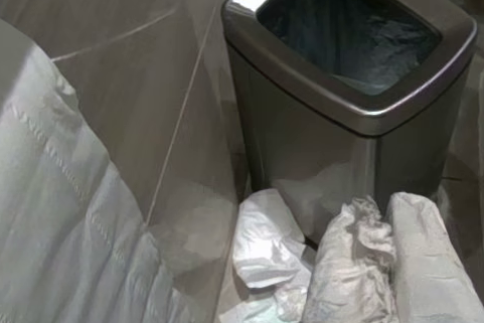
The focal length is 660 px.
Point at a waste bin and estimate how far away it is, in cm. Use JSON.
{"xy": [347, 88], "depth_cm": 59.7}
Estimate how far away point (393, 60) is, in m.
0.711
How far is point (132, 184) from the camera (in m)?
0.519
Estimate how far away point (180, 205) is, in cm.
64.4
